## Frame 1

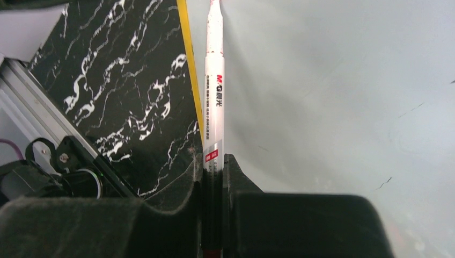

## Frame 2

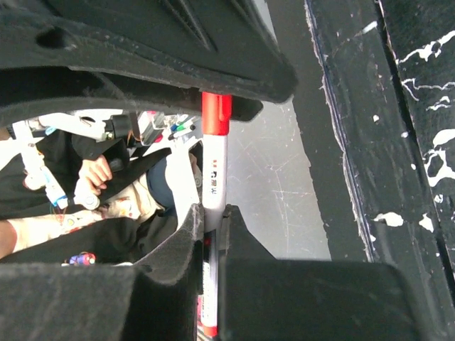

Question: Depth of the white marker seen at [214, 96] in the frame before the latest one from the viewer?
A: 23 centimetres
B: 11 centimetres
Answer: B

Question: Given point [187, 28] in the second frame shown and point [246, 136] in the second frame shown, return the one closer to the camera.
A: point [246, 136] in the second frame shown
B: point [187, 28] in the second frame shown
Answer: B

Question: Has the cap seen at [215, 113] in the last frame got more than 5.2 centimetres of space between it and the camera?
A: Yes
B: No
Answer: A

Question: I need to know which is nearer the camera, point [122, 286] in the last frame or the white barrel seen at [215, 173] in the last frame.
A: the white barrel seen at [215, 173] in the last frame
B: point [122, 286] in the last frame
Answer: B

